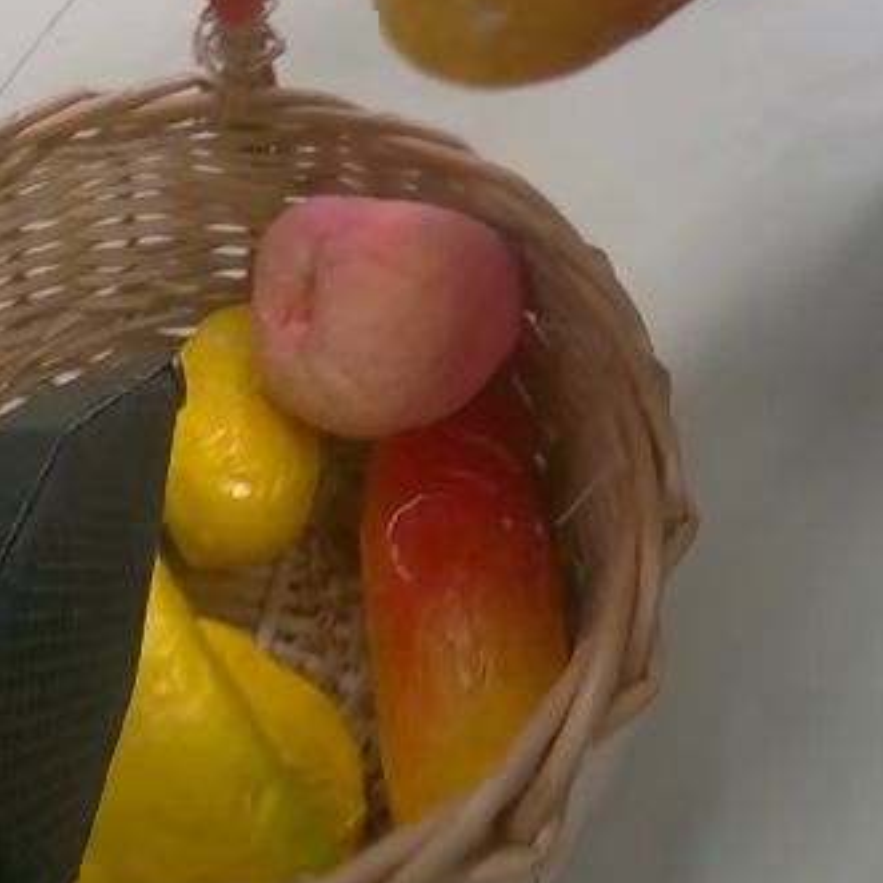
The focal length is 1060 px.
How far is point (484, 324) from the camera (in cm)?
24.1
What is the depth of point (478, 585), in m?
0.230
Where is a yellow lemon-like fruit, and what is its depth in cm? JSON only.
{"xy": [246, 462], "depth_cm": 25.5}
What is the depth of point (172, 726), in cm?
18.8
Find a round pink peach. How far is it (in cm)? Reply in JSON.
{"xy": [388, 302], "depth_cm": 24.1}
